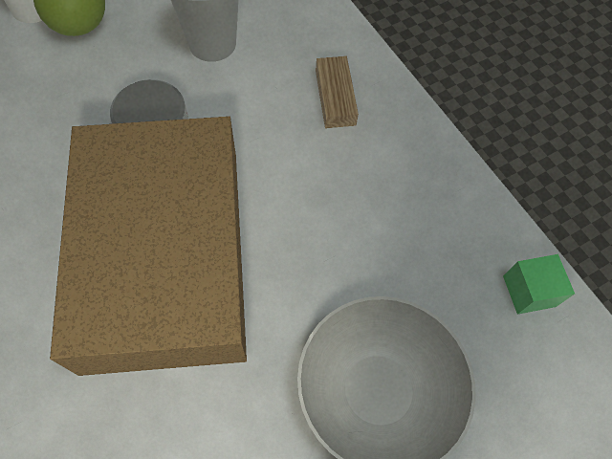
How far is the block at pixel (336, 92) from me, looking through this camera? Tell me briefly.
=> Roughly 66.9 centimetres.
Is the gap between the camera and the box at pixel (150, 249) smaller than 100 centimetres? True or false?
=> true
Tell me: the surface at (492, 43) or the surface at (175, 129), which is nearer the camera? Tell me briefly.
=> Closer: the surface at (175, 129)
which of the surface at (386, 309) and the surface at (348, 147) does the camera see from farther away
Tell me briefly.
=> The surface at (348, 147) is the farther one.
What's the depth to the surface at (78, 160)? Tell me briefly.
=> I'd estimate 55.7 centimetres.
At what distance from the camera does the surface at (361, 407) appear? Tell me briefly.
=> Its depth is about 53.5 centimetres.
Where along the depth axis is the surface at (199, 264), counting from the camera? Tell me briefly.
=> It's 51.4 centimetres away.
